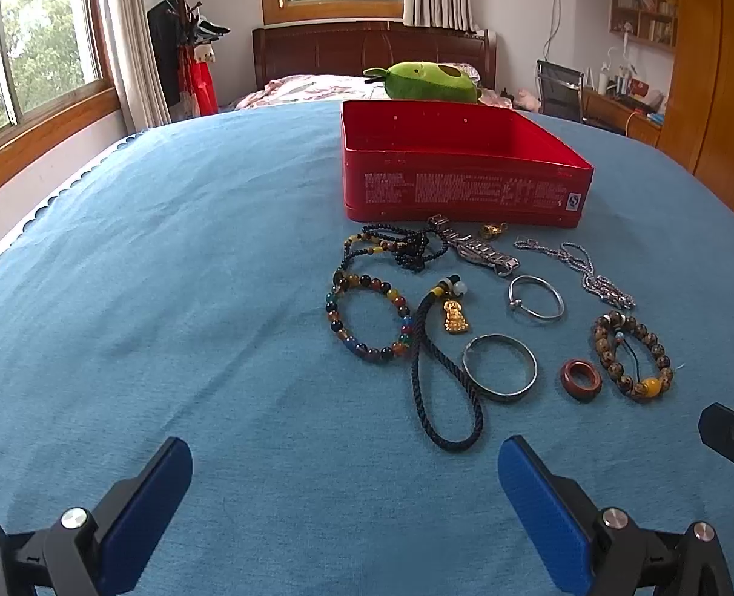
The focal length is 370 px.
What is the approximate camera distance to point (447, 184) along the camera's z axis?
309 mm

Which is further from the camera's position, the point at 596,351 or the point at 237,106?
the point at 237,106

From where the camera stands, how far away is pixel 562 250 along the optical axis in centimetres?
30.5

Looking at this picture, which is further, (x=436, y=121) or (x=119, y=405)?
(x=436, y=121)

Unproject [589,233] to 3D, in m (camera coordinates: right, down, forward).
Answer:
(0.232, -0.073, 0.335)

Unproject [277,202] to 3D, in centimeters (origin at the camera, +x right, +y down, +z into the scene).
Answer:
(-8.9, -9.8, 36.1)

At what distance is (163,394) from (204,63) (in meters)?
2.451

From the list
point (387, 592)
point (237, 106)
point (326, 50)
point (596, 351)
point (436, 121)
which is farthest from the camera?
point (326, 50)

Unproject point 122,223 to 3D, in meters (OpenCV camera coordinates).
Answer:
(-0.275, -0.093, 0.353)

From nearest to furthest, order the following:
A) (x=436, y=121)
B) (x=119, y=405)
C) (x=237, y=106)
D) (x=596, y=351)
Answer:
(x=119, y=405), (x=596, y=351), (x=436, y=121), (x=237, y=106)

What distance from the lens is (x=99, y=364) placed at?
203 millimetres

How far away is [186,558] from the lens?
0.124 meters

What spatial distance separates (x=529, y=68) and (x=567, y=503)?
10.696 feet

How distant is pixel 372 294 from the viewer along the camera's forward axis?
0.255m

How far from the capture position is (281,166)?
0.436m

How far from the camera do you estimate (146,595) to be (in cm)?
10.5

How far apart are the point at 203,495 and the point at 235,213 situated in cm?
27.3

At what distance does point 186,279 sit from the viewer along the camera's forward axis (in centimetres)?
26.8

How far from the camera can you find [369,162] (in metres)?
0.294

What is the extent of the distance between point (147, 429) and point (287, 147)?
0.431 meters

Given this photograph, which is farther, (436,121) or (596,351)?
(436,121)

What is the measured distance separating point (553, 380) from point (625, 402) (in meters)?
0.055

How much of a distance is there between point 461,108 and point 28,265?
60.0 centimetres
